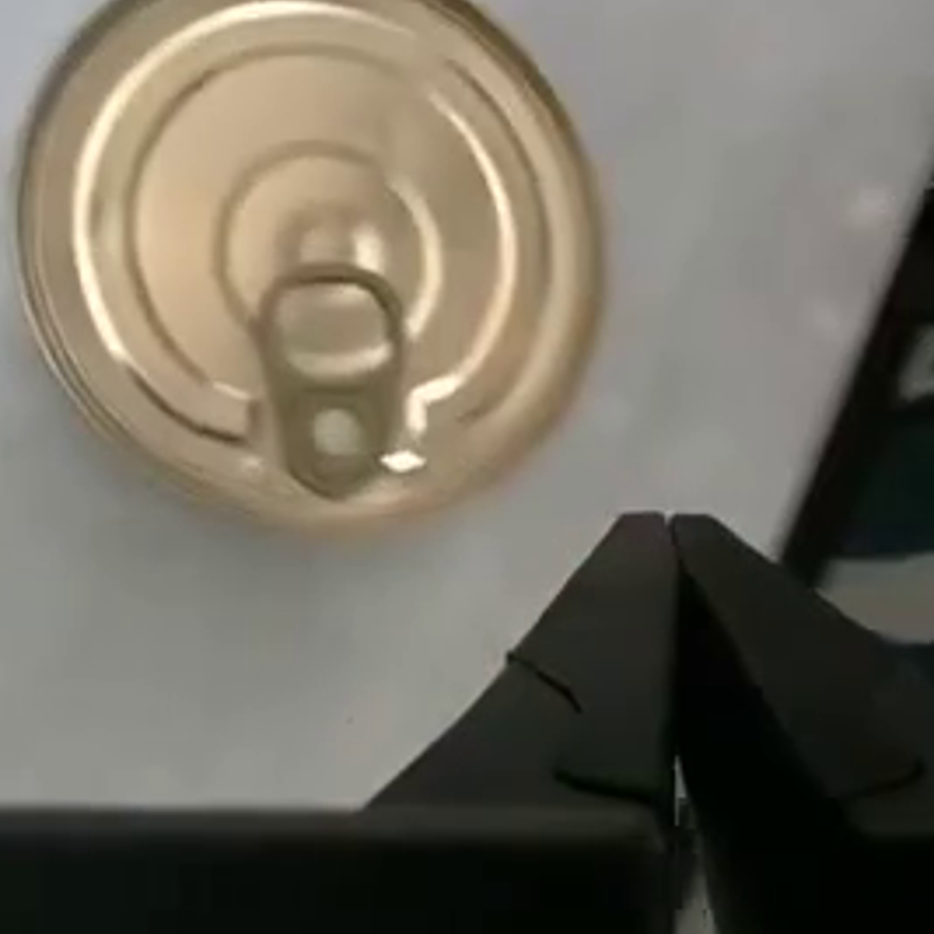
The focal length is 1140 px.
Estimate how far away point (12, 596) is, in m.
0.181
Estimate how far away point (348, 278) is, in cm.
16.5
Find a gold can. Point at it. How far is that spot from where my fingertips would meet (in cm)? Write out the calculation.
Where the fingertips would meet: pixel (652, 574), depth ≈ 11.0 cm
Gold can: pixel (309, 218), depth ≈ 16.4 cm
Forward = object depth - fingertip depth = 16.4 - 11.0 = 5.4 cm
Right of the fingertips ≈ -4.4 cm
Down from the fingertips ≈ -4.2 cm
Distance = √(forward² + right² + down²) = √(5.4² + (-4.4)² + (-4.2)²) = 8.1 cm
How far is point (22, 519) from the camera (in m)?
0.183
